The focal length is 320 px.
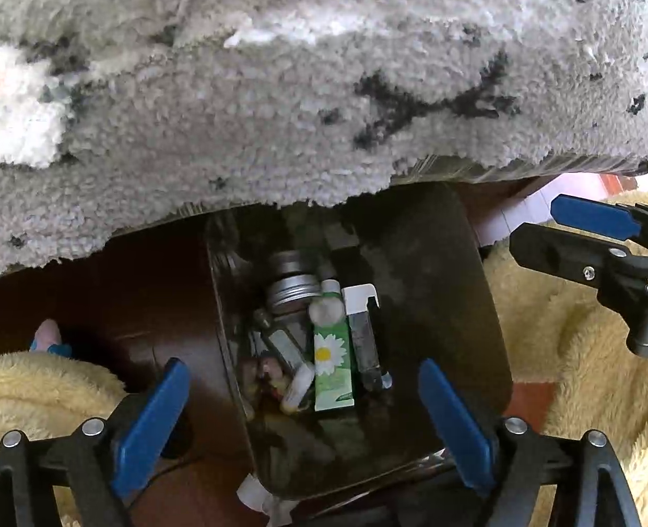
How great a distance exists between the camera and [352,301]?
1.250 feet

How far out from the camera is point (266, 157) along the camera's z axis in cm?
12.9

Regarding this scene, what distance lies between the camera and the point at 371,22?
78 mm

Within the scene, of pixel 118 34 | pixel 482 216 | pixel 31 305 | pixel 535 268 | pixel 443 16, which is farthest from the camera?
pixel 482 216

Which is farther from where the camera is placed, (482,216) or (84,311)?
(482,216)

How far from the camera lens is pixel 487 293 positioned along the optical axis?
227 millimetres

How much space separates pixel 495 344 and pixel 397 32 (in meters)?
0.220

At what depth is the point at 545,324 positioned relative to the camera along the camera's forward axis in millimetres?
250

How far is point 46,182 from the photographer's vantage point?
83 millimetres

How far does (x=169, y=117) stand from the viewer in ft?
0.289

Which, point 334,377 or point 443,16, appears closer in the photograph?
point 443,16

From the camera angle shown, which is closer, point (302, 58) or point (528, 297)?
point (302, 58)

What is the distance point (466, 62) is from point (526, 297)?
0.257 m

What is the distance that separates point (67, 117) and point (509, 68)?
0.170 metres

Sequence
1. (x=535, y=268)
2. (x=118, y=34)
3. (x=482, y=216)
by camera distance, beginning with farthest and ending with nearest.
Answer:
(x=482, y=216) > (x=535, y=268) > (x=118, y=34)

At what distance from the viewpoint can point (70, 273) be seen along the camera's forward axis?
34.3 cm

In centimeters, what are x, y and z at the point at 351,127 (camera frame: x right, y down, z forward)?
(1.2, -5.7, 12.6)

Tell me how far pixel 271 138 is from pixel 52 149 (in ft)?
0.272

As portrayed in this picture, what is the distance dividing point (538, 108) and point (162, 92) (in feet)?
0.583

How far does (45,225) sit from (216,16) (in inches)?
4.19

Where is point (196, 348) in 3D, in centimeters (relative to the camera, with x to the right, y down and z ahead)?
(-16.2, 10.7, 37.8)

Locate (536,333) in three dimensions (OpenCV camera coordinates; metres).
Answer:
(0.208, 0.066, 0.258)

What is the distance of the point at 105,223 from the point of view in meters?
0.118
